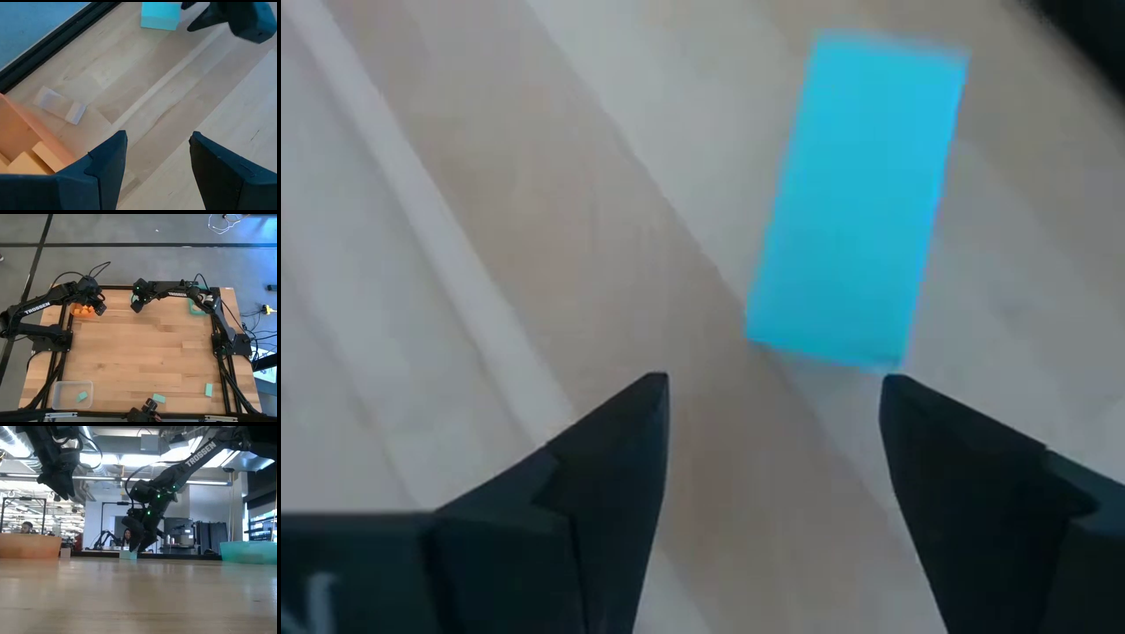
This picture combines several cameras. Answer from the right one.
The in-plane displacement between the gripper axis and the teal block at pixel (854, 208) amounts to 1.6 centimeters to the right and 3.7 centimeters up.
For the fingertips to be even with the teal block at pixel (854, 208), the arm must advance 1.2 centimeters.
